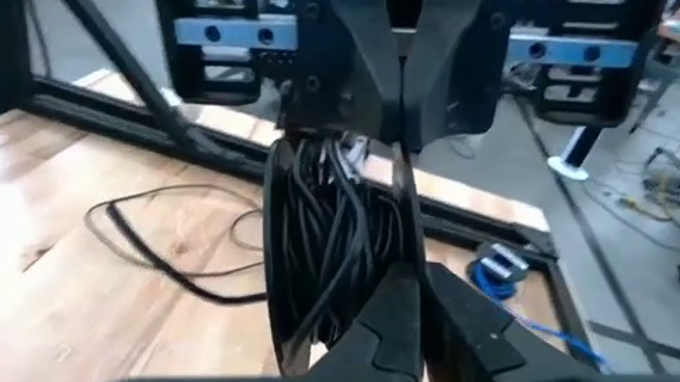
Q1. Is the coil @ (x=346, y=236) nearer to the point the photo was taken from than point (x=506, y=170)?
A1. yes

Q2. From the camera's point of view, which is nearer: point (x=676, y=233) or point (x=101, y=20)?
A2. point (x=101, y=20)

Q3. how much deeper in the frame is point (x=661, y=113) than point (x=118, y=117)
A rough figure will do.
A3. 357cm

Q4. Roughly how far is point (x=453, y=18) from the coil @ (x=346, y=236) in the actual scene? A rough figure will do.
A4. 8cm

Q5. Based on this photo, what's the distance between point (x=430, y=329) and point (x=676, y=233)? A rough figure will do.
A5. 340cm

